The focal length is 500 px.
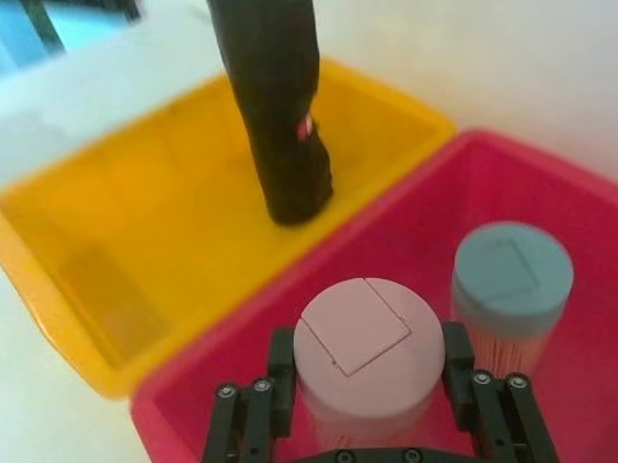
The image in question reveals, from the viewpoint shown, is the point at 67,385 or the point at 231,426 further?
the point at 67,385

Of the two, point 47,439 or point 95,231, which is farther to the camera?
point 95,231

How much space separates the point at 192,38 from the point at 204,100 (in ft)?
0.533

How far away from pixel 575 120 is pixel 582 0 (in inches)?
3.00

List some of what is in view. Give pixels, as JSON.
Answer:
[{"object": "pink-lidded jar", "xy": [363, 338]}, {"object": "blue-grey-lidded jar", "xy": [513, 276]}]

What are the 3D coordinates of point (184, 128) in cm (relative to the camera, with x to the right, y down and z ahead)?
(-9.8, -8.2, 40.4)

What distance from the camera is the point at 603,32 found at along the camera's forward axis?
0.867ft

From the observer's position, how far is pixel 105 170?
0.382 m

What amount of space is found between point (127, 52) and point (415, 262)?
1.264 ft

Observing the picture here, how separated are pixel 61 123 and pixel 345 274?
1.122 ft

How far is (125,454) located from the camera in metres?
0.288

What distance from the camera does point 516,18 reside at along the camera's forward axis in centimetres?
30.2

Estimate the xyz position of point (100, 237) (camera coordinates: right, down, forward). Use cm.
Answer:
(-16.1, 0.5, 40.1)

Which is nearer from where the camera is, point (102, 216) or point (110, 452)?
point (110, 452)

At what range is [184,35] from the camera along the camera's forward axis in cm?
53.5

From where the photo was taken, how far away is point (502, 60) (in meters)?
0.327

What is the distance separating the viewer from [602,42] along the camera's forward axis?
0.268m

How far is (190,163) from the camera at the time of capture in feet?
1.378
